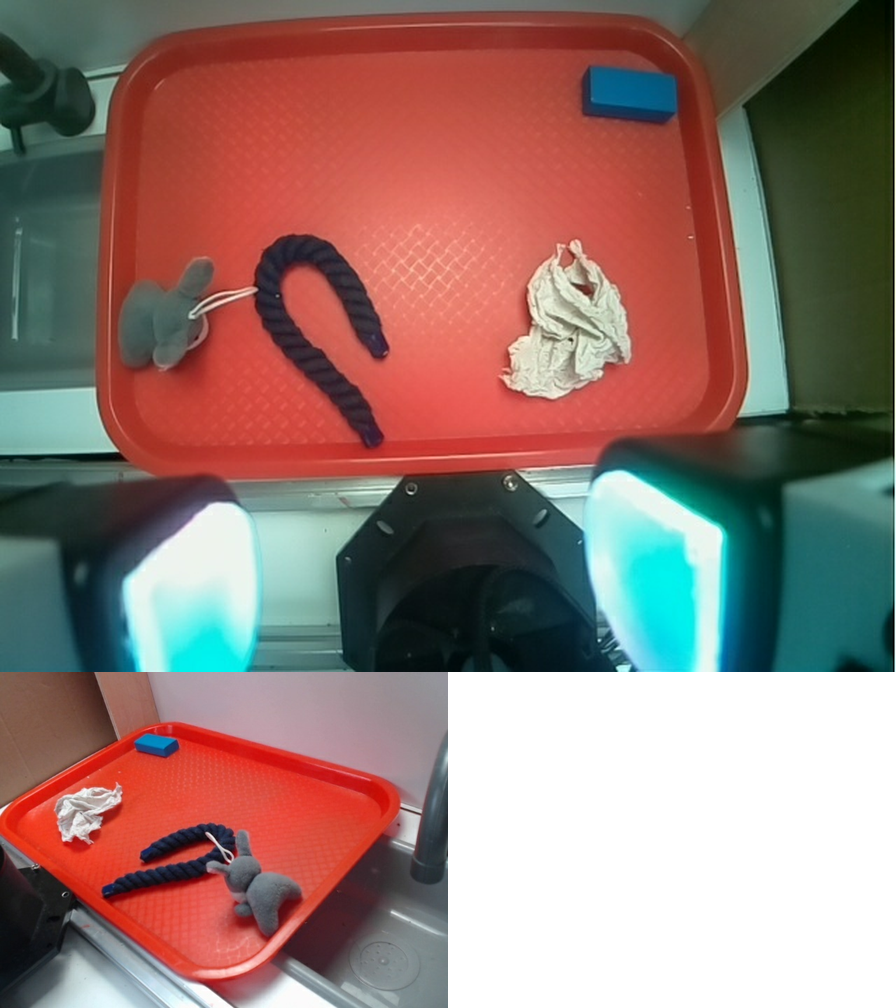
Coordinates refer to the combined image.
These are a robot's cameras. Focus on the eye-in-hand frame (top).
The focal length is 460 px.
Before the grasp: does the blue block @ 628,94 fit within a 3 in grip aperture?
yes
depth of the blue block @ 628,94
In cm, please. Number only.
30.2
